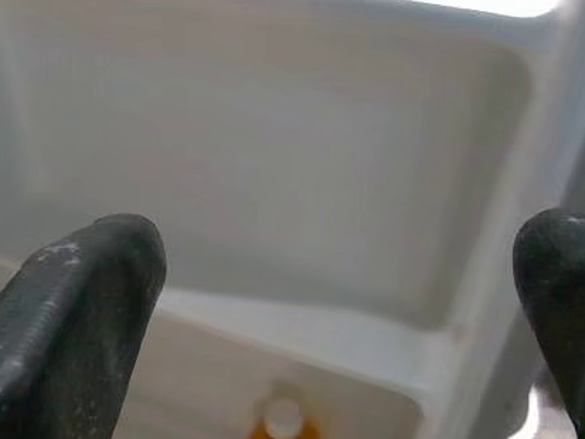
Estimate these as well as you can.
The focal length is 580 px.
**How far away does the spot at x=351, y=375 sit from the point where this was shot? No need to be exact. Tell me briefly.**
The range from the camera to the spot at x=351, y=375 is 14 in.

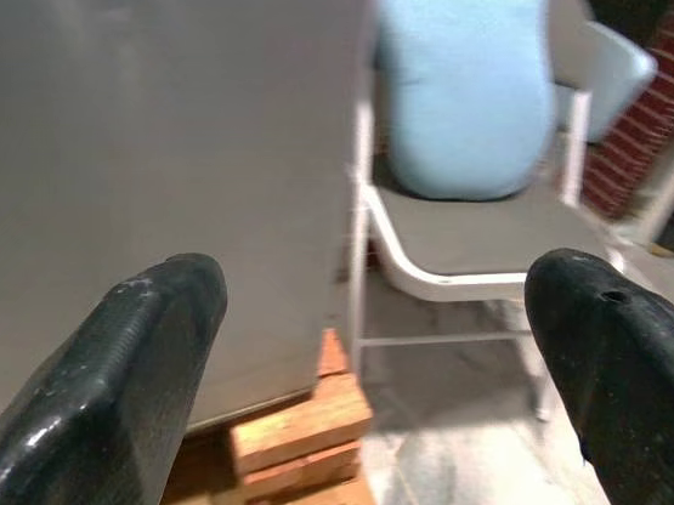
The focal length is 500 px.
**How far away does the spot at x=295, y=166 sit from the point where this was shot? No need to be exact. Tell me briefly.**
The range from the camera to the spot at x=295, y=166 is 19 in.

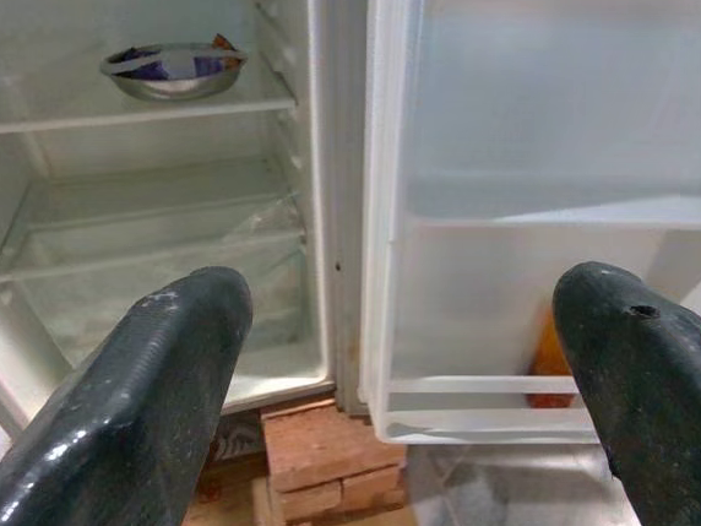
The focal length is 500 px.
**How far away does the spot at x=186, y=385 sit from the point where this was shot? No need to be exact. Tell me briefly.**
The range from the camera to the spot at x=186, y=385 is 3 in.

